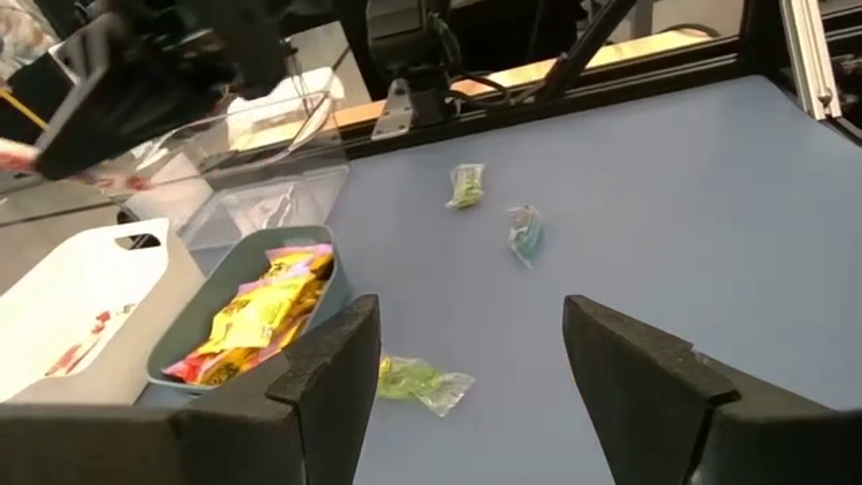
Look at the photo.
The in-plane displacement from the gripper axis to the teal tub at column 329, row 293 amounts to 3.7 inches left and 3.7 inches down.
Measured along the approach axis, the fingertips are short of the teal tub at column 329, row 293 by 8.3 inches.
